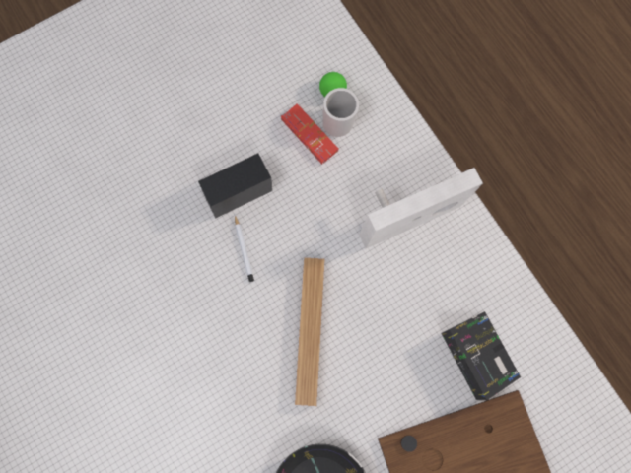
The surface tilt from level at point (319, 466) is 0 deg.
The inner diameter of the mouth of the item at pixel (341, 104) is 4 centimetres.
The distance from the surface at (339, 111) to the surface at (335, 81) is 5 centimetres.
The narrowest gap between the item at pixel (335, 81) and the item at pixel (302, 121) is 4 centimetres.
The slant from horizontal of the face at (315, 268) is 0 deg.
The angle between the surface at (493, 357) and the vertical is 54 deg.
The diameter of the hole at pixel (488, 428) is 1 centimetre.
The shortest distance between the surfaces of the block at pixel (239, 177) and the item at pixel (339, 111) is 11 centimetres.
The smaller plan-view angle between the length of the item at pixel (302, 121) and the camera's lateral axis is 49 deg.
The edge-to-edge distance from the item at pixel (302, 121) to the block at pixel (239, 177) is 7 centimetres.
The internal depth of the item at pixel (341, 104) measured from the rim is 6 centimetres.
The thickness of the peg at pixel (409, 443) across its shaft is 2 centimetres.
